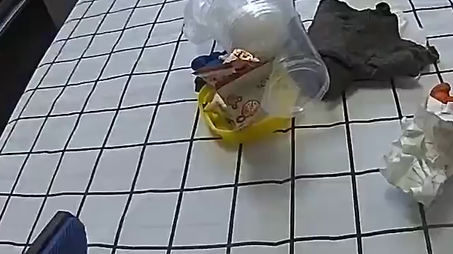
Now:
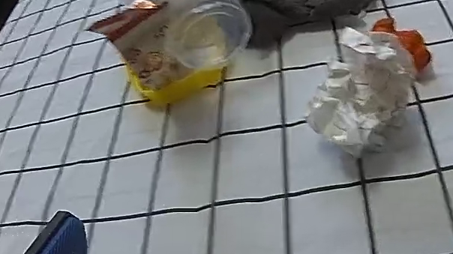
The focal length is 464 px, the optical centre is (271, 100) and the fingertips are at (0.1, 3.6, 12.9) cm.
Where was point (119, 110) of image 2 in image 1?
[189, 145]
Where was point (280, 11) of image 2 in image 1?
[347, 68]
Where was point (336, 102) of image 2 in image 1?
[411, 158]
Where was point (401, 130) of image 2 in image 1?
out of view
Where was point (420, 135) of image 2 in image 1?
out of view
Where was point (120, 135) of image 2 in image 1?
[192, 169]
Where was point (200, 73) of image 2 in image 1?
[274, 119]
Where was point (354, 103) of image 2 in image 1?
[426, 160]
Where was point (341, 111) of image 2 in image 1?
[416, 166]
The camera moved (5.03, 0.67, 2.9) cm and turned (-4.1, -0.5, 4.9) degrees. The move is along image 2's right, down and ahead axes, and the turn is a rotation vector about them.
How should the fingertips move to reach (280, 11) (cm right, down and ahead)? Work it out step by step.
Match in image 1: (347, 68)
Lens distortion: small
Corrected for the turn = (347, 68) rotated by (4.1, 0.5, -4.9) degrees = (347, 28)
Disparity in x = 347 - 280 = 67 px
Pixels from centre = 347 - 271 = 76 px
Depth = (focal length * move right - pixels from centre * move ahead) / disparity = (464 * 5.03 - 76 * 2.9) / 67 = (2333.92 - 220.4) / 67 = 2113.52 / 67 = 31.5 cm
Right of the camera = (x - centre x) * depth / focal length = (280 - 271) * 31.5 / 464 = 0.6 cm
Down from the camera = (y - centre y) * depth / focal length = (11 - 100) * 31.5 / 464 = -6.0 cm
Offset = (right, down, depth) - fingertips = (0.6, -6.0, 31.5) - (0.1, 3.6, 12.9) = (0.5, -9.6, 18.6) cm
Is that point where the fingertips would close? no
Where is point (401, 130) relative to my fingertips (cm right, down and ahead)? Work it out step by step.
Match in image 1: out of view, so can't triangulate
Estimated depth ~ 24.1 cm
Right of the camera ~ 7.0 cm
Down from the camera ~ 1.6 cm
Offset = (right, down, depth) - fingertips = (7.0, 1.6, 24.1) - (0.1, 3.6, 12.9) = (6.9, -2.0, 11.2) cm
Is that point where the fingertips would close? no
